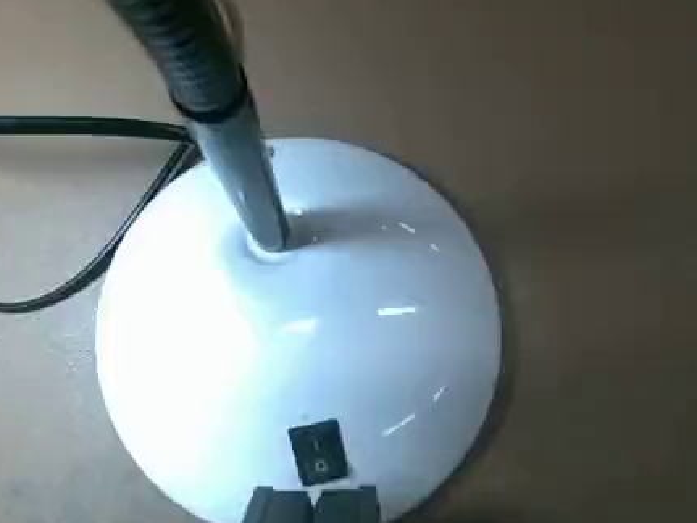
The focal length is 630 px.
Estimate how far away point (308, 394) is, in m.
0.207
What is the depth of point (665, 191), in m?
0.228
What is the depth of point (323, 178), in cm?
21.3
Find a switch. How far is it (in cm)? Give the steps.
Position in the image: (317, 452)
Edges: (294, 458), (344, 447)
Size in the image = √((344 − 294)² + (458 − 447)²) = 51 px
True size ≈ 1.6 cm
Distance = focal length × true size / size in the image = 630 × 1.6 / 51 = 19.8 cm
